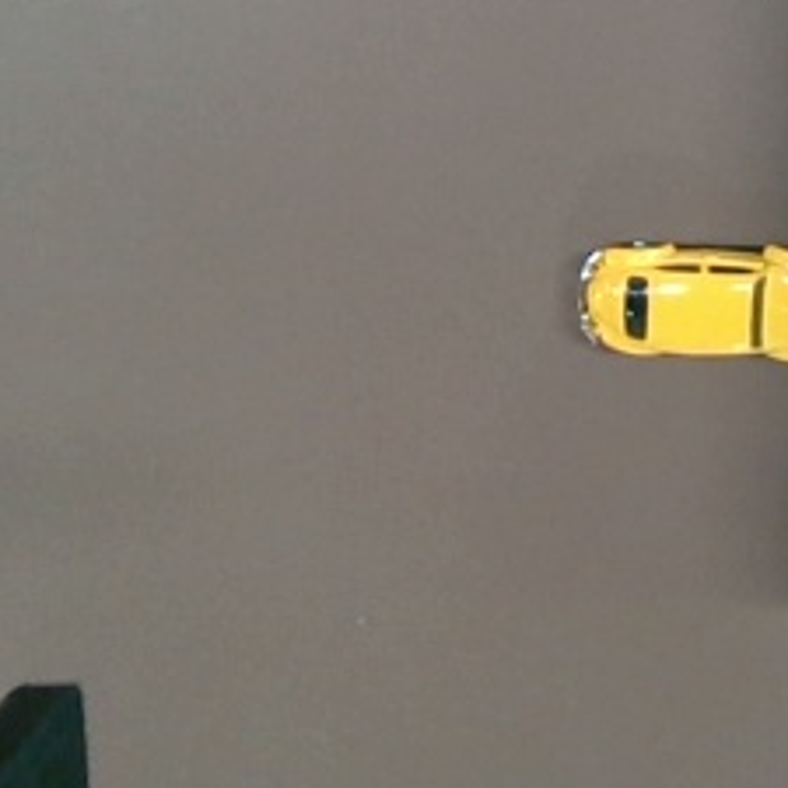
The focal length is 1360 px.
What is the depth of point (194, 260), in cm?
58.5
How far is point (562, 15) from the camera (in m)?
0.566
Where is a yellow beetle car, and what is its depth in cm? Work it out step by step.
Position in the image: (653, 299)
Edges: (708, 356), (710, 251)
Span in pixels = √((710 − 708)² + (356 − 251)²) = 105 px
True span ≈ 4.3 cm
Distance = focal length × true span / span in pixels = 1360 × 4.3 / 105 = 55.7 cm
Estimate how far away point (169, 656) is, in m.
0.616
